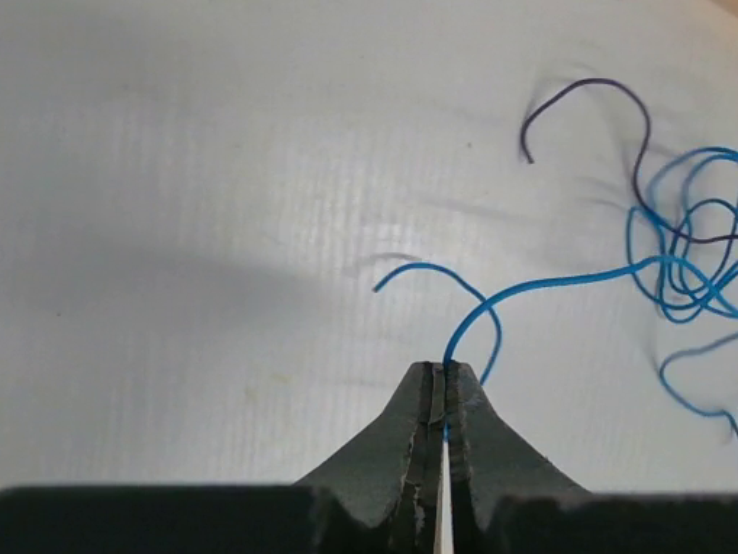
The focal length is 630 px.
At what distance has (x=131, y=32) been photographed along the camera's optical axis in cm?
20.0

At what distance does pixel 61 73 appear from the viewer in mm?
198

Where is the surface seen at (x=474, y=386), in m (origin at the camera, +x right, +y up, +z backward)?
(0.020, -0.022, -0.119)

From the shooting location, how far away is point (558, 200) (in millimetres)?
241

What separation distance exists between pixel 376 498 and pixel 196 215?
0.520 feet

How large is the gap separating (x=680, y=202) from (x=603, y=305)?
5.7cm

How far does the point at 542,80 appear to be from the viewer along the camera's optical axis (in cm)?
23.3

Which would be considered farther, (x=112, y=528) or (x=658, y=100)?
(x=658, y=100)

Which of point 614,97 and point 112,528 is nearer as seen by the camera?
point 112,528

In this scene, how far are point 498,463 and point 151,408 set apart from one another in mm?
163

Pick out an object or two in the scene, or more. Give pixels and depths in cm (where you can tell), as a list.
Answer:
- knot [735, 258]: 26.7 cm
- blue cable [556, 282]

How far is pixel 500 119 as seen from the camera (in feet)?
0.76

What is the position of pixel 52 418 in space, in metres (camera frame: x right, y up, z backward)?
(-0.100, -0.046, -0.210)

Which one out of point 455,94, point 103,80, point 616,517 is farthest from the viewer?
point 455,94

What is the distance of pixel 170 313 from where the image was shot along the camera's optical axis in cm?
21.4

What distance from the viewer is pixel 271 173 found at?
0.21m

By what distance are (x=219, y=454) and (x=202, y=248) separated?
0.07 meters

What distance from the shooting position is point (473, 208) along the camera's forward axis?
0.23 meters
